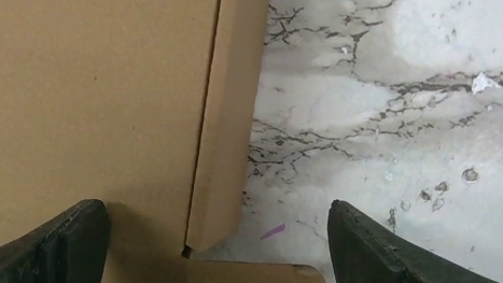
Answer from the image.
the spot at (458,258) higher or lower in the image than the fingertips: lower
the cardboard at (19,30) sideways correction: left by 6.8 centimeters
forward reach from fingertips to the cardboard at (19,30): 5.4 centimeters
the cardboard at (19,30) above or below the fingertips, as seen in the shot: above
